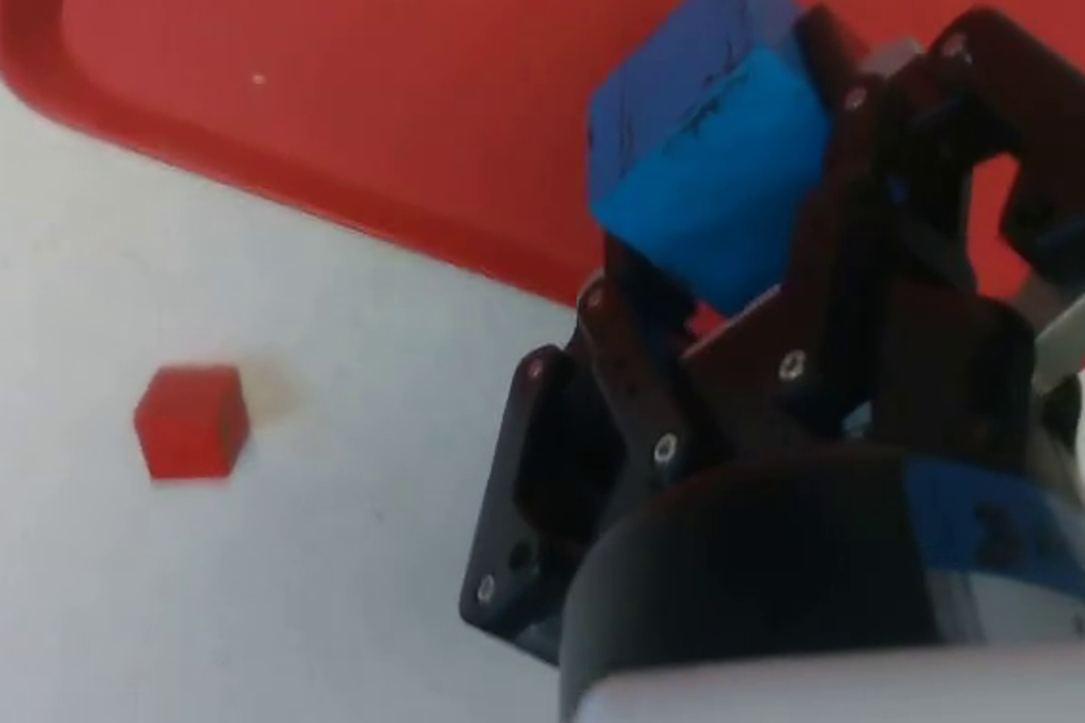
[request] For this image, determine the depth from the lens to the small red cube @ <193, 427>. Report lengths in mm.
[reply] 405
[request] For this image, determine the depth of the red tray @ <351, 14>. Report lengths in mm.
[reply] 352
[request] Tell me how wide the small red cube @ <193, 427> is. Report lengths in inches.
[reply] 1.6
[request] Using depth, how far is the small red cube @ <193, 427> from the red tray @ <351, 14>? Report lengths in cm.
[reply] 15.6
